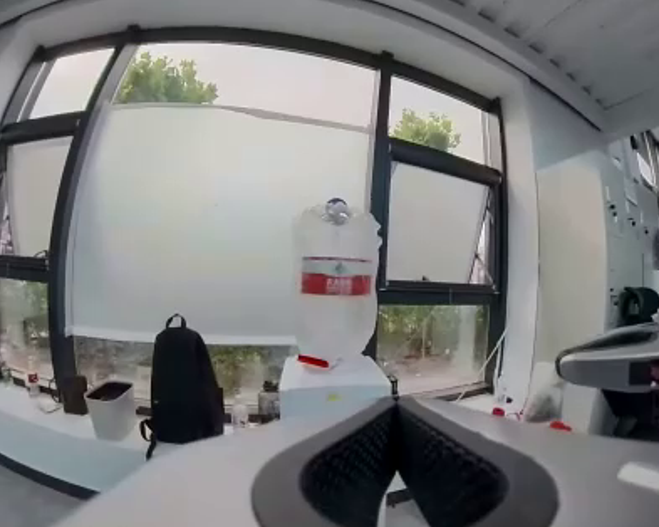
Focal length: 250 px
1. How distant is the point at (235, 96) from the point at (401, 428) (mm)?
I'd say 1725 mm.
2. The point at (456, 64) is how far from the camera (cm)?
Approximately 134.1 cm.
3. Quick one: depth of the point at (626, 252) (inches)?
Estimated at 29.9 in.
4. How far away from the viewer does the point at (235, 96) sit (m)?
1.349 m.
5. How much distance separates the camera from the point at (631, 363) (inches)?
The point at (631, 363) sits about 3.4 in away.
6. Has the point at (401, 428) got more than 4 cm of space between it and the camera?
Yes.
